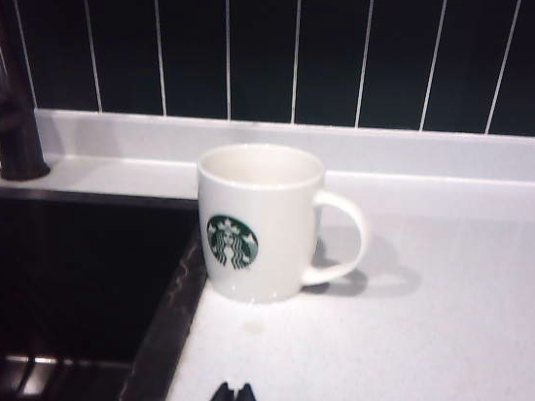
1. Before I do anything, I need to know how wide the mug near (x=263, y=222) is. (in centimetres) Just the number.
10.7
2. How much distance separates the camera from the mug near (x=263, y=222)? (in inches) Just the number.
10.7
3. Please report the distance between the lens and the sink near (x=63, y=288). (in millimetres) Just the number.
474
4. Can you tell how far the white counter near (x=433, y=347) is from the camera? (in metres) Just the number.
0.277
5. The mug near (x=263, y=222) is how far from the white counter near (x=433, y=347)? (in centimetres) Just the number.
13.1
